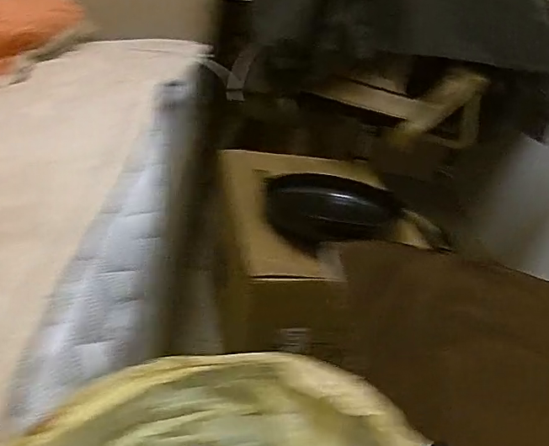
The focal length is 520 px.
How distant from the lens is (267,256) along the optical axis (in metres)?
0.762

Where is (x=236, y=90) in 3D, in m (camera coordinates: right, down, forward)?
(-0.089, -0.308, 1.165)

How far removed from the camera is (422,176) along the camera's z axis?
128.8 centimetres

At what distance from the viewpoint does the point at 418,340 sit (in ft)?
1.057

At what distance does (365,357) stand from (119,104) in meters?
0.463

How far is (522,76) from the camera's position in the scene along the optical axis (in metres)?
0.968

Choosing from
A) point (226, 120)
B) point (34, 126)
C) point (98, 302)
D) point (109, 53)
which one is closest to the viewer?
point (98, 302)

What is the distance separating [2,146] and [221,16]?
779 mm

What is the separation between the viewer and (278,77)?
1.065 m

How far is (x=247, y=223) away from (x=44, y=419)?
0.629m

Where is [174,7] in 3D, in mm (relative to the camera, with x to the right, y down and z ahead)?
(-226, -496, 1085)

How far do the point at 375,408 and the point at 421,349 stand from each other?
0.095m

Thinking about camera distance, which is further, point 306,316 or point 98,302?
point 306,316

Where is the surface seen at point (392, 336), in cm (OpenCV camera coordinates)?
(7.7, 7.3, 32.6)

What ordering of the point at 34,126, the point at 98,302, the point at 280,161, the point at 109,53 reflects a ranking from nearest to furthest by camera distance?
the point at 98,302 → the point at 34,126 → the point at 109,53 → the point at 280,161

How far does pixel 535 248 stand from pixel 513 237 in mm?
132

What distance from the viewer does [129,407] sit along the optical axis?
0.250 meters

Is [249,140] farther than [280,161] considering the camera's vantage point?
Yes

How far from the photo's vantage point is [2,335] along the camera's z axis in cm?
27.0

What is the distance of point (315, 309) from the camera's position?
2.463 ft

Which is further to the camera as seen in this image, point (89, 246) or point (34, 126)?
point (34, 126)

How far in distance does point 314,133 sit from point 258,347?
33.83 inches

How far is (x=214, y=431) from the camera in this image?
25.3cm
